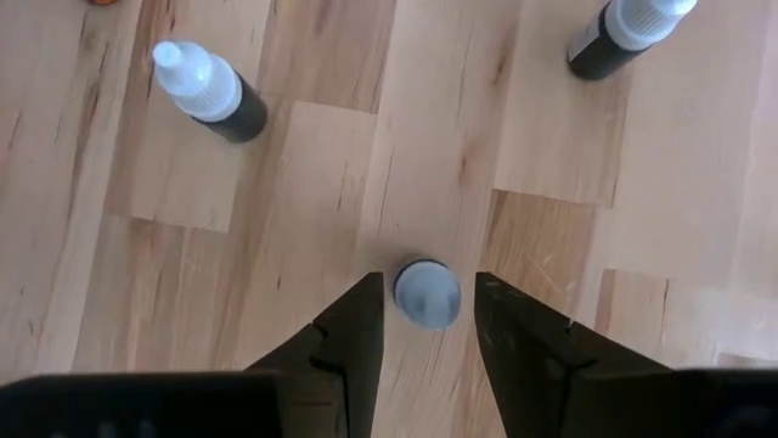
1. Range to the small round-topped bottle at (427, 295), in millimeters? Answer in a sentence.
Along the camera's viewing axis, the small round-topped bottle at (427, 295) is 104 mm out.
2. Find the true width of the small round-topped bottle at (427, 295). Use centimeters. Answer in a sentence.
The real-world width of the small round-topped bottle at (427, 295) is close to 2.0 cm.
